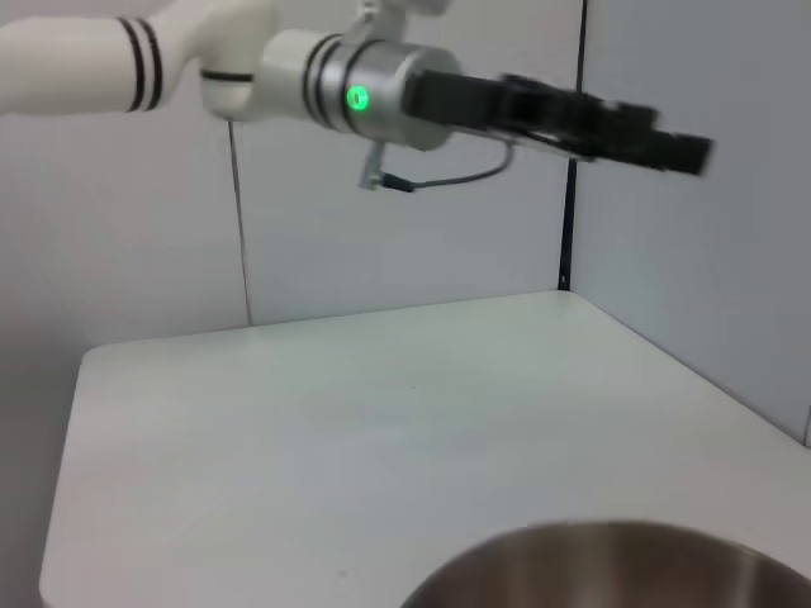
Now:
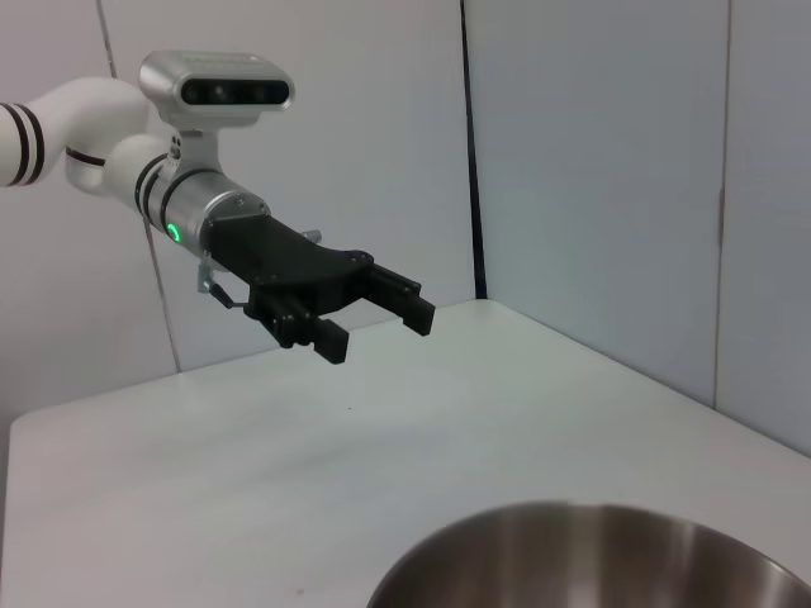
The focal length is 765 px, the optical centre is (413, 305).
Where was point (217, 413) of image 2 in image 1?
[282, 372]
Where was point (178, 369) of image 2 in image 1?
[249, 322]
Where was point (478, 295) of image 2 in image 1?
[560, 286]
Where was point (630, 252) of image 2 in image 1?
[736, 262]
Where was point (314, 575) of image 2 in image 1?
[359, 558]
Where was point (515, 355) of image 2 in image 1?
[593, 354]
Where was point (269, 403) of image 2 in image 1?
[334, 369]
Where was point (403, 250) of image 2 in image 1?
[489, 228]
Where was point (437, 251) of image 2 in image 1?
[524, 234]
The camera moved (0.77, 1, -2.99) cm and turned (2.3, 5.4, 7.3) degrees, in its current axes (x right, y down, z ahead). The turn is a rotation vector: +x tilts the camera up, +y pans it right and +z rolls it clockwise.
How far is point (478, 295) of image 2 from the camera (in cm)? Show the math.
Match in image 1: (560, 286)
Lens distortion: small
Corrected for the turn = (560, 286) rotated by (-2.3, -5.4, -7.3) degrees = (485, 303)
Shift in y = 303 - 295 = 8 px, too small to triangulate
Estimated depth ~ 106.5 cm
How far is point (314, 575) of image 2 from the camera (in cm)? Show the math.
Match in image 1: (359, 558)
Lens distortion: small
Corrected for the turn = (359, 558) rotated by (-2.3, -5.4, -7.3) degrees = (320, 605)
Shift in y = 605 - 575 = 30 px
Pixels from centre = 605 - 305 = 300 px
Depth = (focal length * move down - pixels from centre * move ahead) / shift = (765 * 1 - 300 * (-2.99)) / 30 = (765 - (-897)) / 30 = 1662 / 30 = 55.4 cm
